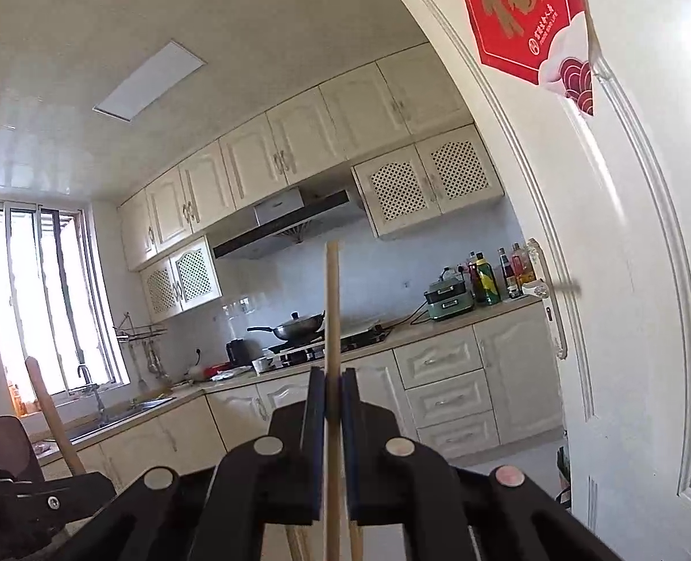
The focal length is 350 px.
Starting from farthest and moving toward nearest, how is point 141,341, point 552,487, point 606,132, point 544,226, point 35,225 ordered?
point 141,341, point 35,225, point 552,487, point 544,226, point 606,132

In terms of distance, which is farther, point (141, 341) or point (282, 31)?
point (141, 341)

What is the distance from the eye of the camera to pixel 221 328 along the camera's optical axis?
7.928 feet

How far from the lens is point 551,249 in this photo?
0.52 m

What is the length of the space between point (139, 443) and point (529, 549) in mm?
1759

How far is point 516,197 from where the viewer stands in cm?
59.4

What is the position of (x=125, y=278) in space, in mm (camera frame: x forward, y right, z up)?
(2171, -1560, 22)

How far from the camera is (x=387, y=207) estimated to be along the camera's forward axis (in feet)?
5.99

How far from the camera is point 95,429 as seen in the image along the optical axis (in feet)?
4.15

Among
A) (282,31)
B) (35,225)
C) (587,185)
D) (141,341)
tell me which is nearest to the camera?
(587,185)

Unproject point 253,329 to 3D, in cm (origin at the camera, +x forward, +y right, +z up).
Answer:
(218.4, -58.3, -31.3)

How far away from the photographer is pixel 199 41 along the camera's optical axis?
116.1 cm

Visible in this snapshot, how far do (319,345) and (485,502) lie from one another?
71.86 inches

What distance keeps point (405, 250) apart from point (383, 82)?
0.97m

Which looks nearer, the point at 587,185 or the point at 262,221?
the point at 587,185

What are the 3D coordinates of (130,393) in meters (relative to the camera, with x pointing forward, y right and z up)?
(1.883, -1.371, -0.721)

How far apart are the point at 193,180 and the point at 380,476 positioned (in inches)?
90.16

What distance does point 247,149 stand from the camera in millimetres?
1925

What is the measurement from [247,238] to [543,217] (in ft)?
5.32

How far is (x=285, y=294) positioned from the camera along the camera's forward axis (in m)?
2.27

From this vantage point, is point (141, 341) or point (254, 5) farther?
point (141, 341)

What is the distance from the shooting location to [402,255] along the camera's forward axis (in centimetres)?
206.3

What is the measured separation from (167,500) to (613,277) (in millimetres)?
473
